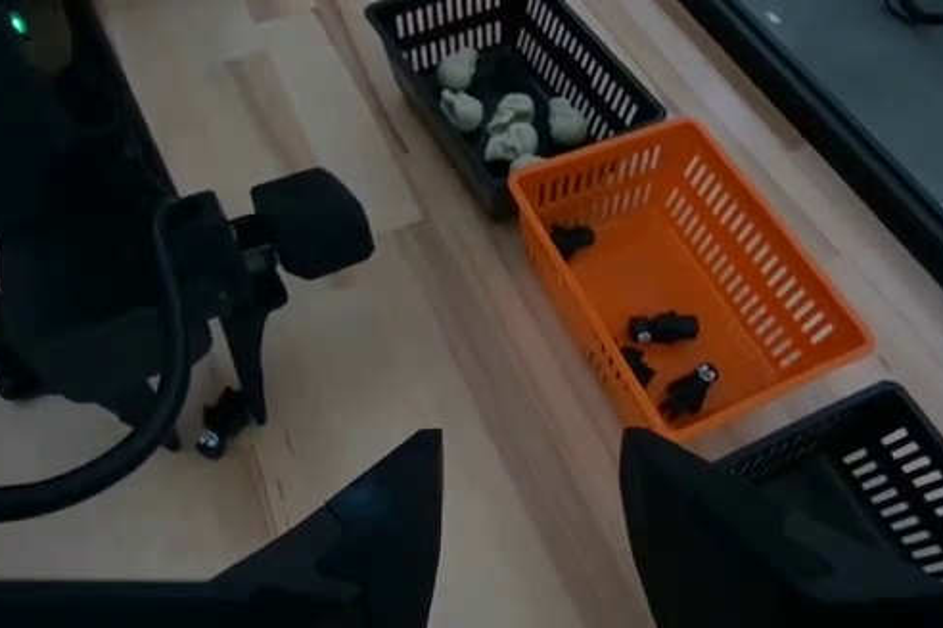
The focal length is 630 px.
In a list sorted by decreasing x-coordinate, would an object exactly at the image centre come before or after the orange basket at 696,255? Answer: after
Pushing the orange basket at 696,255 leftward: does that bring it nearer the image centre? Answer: yes
